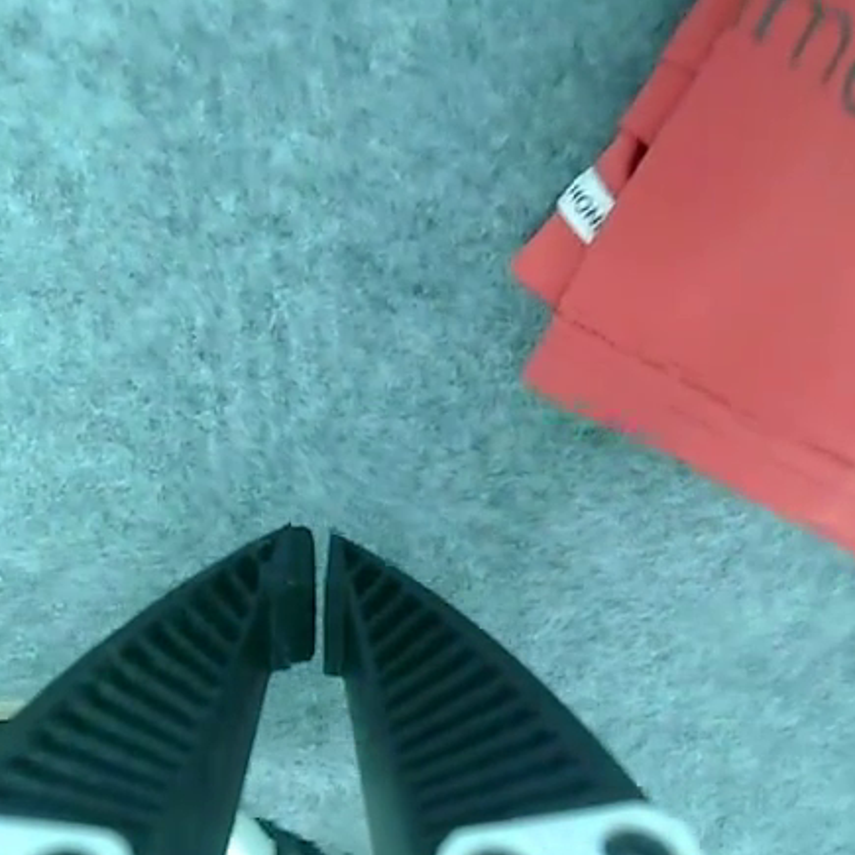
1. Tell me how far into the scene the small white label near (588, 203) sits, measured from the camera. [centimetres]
Looks like 19.6 centimetres.
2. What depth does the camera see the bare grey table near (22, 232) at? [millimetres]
Around 214 millimetres.
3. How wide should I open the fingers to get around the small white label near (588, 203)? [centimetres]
Roughly 1.1 centimetres.
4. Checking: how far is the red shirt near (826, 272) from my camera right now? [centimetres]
19.3 centimetres from the camera.
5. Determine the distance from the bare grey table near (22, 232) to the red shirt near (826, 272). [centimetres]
It's about 18.4 centimetres.
